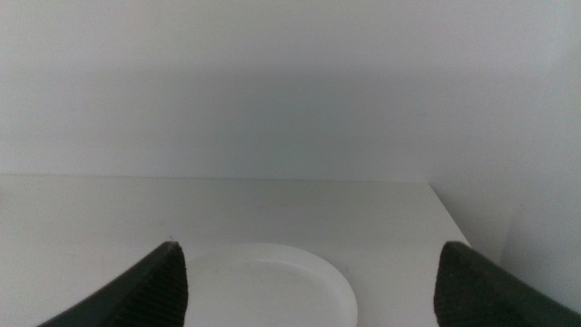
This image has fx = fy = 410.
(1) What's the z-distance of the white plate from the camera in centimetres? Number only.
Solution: 42.4
